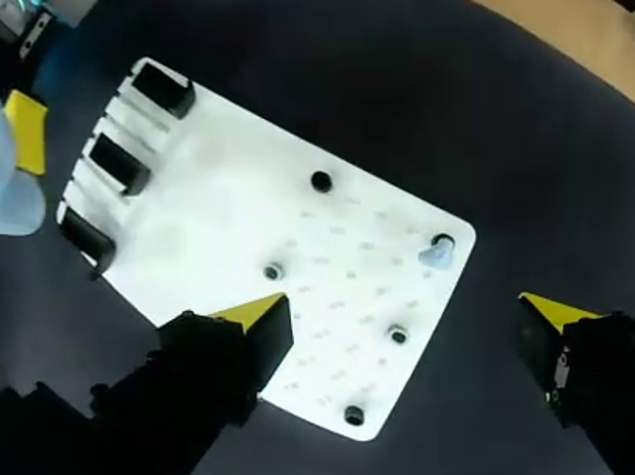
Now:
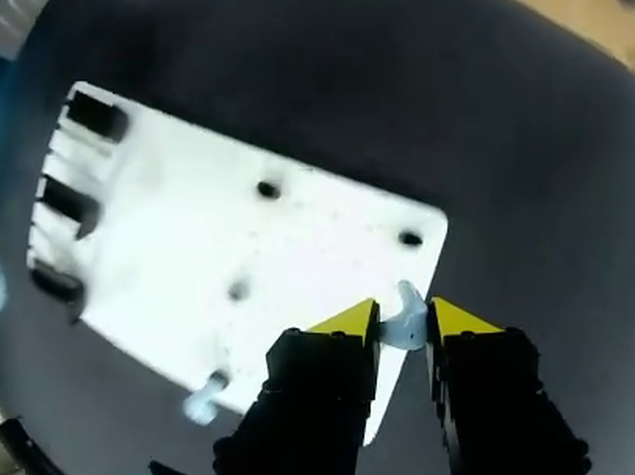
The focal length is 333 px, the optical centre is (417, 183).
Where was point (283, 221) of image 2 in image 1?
[326, 213]
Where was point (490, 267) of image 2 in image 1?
[508, 281]
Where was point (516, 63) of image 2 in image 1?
[547, 101]
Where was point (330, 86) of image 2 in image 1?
[383, 102]
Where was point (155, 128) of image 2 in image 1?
[218, 113]
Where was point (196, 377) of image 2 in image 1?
hidden
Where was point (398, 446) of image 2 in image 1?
[398, 446]
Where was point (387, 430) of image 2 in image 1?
[390, 428]
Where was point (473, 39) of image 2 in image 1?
[510, 76]
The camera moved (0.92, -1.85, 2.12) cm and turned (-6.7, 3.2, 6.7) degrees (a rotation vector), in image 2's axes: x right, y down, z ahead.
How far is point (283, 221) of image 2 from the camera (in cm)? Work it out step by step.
Same point in image 1: (326, 213)
Lens distortion: too large to triangulate
Depth ≈ 17.2 cm
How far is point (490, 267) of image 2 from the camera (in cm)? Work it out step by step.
Same point in image 1: (508, 281)
Lens distortion: small
Without the rotation = (508, 281) rotated by (6.7, -3.2, -6.7) degrees = (494, 229)
Parallax in y = 229 − 267 = -38 px
Pixels from centre = 229 − 183 = 46 px
Depth = (focal length × move down − pixels from centre × move ahead) ÷ parallax = (333 × (-1.85) − 46 × 2.12) ÷ (-38) = (-616.05 − 97.52) ÷ (-38) = -713.57 ÷ (-38) = 18.8 cm
